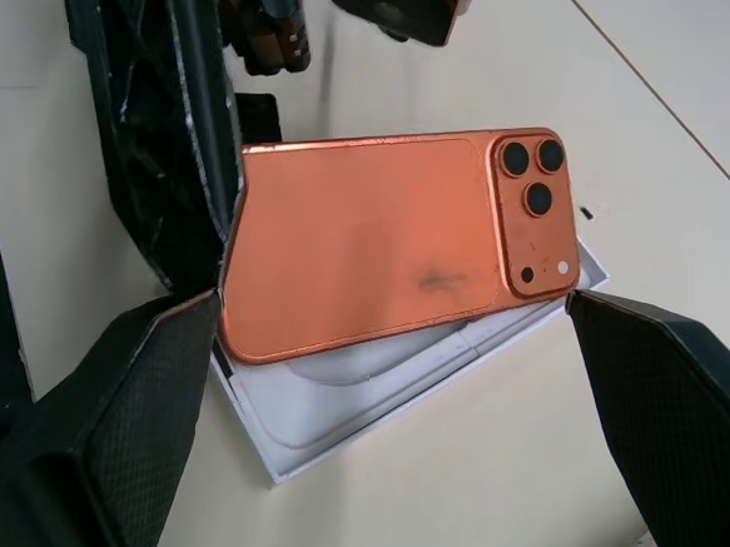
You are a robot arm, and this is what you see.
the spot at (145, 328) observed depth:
68mm.
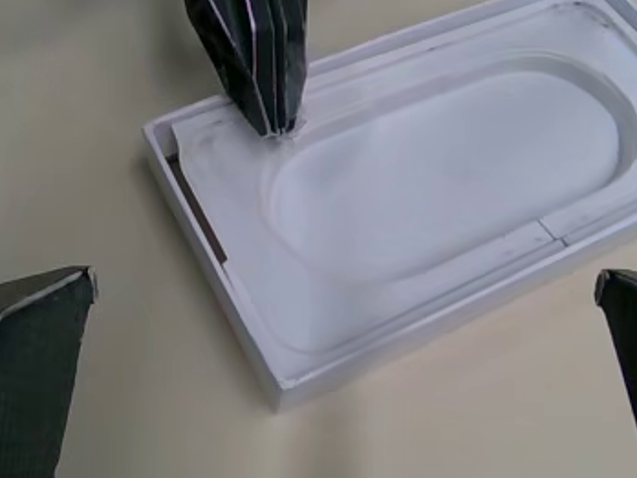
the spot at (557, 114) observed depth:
253mm.
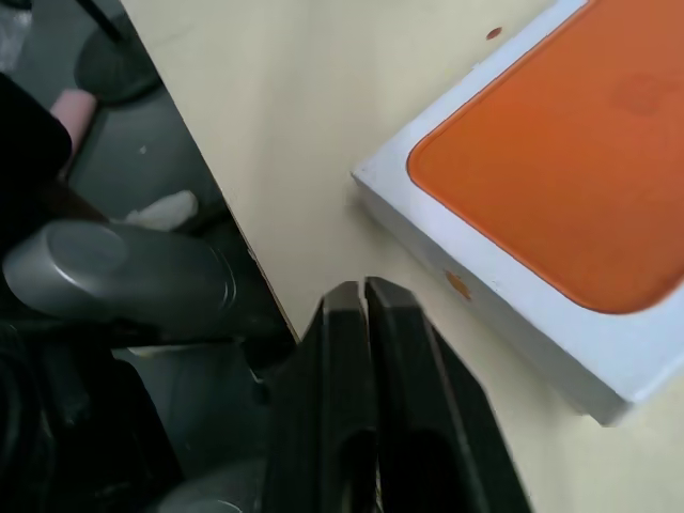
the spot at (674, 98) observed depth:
115mm.
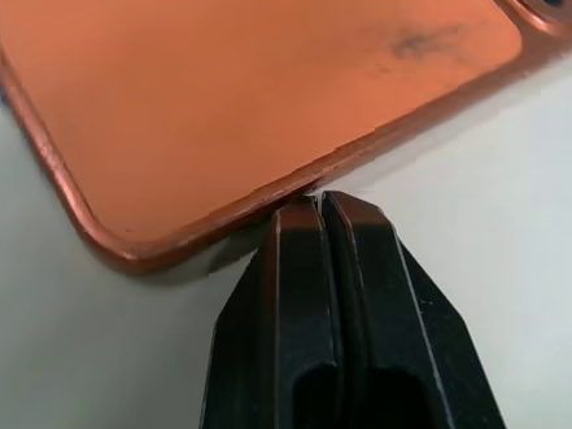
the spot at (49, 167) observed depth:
88mm.
